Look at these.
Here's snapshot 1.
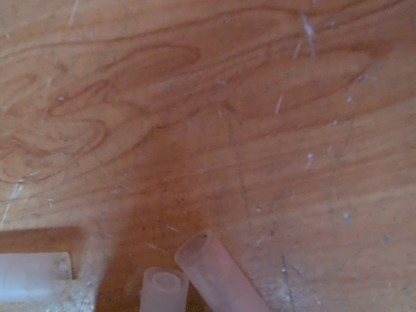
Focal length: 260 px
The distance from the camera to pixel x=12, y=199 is 82 mm.
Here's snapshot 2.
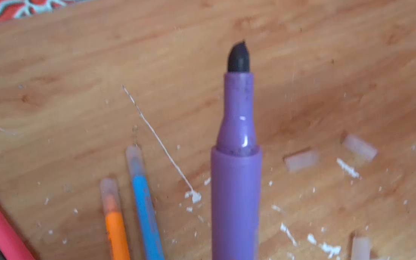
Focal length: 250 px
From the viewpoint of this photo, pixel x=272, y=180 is 271 mm away.
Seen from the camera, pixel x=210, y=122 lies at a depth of 315 mm.
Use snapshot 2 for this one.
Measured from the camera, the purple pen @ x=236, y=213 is 68 mm away.
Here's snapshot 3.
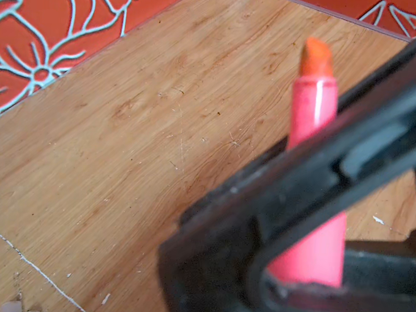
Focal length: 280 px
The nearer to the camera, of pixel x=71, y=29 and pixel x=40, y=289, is pixel x=40, y=289.
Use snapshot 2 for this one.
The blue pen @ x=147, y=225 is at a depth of 239 mm.
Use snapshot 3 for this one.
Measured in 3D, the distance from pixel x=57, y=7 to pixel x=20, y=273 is 392 mm.
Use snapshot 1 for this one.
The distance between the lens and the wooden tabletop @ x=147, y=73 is 86 mm.
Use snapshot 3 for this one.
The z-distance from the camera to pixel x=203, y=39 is 528 mm.
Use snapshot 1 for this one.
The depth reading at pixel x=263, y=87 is 92 mm.
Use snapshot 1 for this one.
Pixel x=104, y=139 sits 85 mm from the camera.
